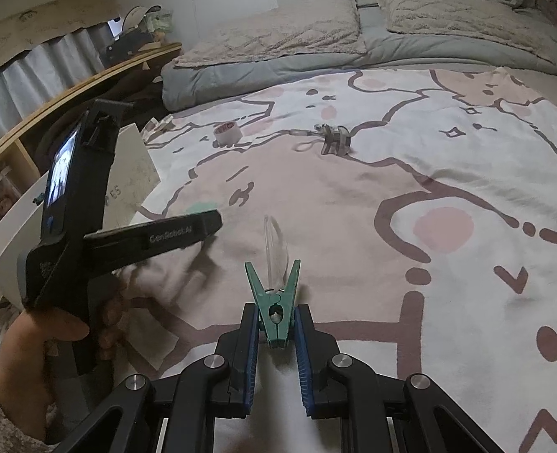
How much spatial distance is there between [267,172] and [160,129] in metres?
0.49

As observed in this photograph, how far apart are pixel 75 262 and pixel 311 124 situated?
0.34 m

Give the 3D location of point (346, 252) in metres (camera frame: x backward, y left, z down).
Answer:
(-0.161, -0.044, 0.016)

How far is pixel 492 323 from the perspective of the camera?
92mm

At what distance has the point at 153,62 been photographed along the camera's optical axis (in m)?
0.94

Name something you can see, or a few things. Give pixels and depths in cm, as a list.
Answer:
- green clothespin [274,306]: 11.8 cm
- wooden shelf [78,96]: 61.1 cm

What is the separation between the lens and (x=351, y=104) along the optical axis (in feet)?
1.25

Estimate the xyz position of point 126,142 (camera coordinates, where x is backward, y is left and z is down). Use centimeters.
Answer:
(-32.0, 22.3, -12.7)

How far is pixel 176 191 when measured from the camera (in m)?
0.33

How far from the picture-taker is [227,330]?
14.0cm

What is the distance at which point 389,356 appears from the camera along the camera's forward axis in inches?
4.01

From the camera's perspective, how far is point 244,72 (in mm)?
764

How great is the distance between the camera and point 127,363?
0.14m

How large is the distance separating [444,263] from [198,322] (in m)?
0.16

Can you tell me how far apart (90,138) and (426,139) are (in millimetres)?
299

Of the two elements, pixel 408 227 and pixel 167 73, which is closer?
pixel 408 227

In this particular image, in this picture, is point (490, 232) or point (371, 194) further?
point (371, 194)

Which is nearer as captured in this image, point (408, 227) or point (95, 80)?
point (408, 227)
